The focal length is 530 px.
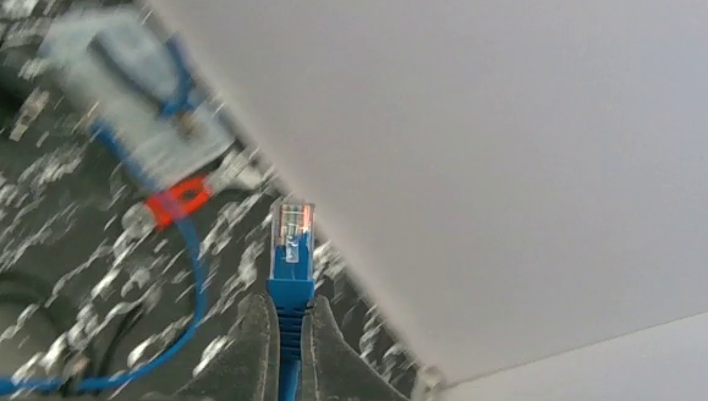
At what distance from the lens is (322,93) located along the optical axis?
2.342 feet

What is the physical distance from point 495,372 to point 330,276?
0.978 ft

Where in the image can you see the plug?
(291, 241)

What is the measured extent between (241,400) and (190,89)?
0.64 metres

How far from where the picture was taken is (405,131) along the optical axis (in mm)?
700

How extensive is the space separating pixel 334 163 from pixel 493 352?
0.38 m

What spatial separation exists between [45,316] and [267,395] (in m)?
0.41

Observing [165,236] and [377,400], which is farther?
[165,236]

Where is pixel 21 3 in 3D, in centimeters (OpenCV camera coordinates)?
(-34.5, -20.6, 52.8)

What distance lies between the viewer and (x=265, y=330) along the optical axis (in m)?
0.11

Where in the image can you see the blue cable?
[199, 294]

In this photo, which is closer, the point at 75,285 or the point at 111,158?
the point at 75,285

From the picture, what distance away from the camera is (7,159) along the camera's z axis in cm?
44.0

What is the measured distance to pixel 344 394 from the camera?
0.254 ft

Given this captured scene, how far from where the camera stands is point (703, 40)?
1.847 feet

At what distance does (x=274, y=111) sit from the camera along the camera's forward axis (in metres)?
0.75

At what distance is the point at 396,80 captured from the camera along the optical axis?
674 mm

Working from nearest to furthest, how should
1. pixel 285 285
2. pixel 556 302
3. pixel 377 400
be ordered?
pixel 377 400
pixel 285 285
pixel 556 302

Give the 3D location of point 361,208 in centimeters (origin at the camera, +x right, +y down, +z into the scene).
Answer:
(0.9, 1.2, 77.5)
